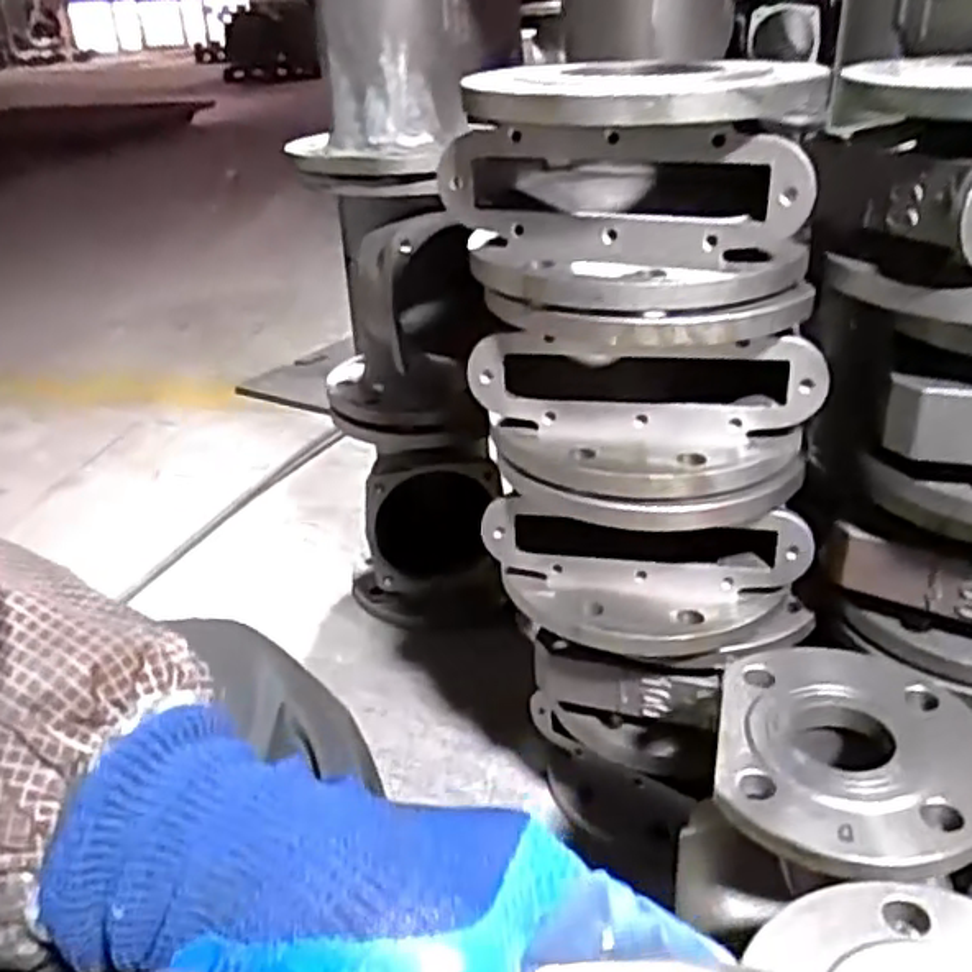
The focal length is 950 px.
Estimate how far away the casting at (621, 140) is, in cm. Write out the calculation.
Edge pixels: (441, 196), (816, 196)
True size ≈ 22.5 cm
Apparent size = 816 − 441 = 375 px
Distance from the camera = focal length × true size ÷ apparent size = 950 × 22.5 ÷ 375 = 57.0 cm
